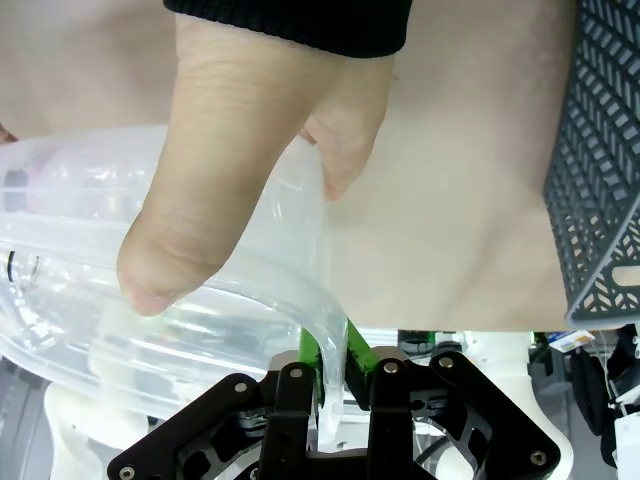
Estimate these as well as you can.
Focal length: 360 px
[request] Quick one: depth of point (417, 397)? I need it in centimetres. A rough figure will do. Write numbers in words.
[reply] eleven centimetres
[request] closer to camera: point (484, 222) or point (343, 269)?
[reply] point (484, 222)
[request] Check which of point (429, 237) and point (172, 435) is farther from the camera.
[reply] point (429, 237)
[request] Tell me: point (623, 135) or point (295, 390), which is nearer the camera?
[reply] point (295, 390)
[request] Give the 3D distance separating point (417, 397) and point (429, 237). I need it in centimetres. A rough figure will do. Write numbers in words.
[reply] twenty-eight centimetres
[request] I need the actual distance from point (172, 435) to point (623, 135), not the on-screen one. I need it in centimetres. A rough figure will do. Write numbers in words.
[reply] twenty-six centimetres
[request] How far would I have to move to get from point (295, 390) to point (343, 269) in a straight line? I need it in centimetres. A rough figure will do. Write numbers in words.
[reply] thirty-three centimetres
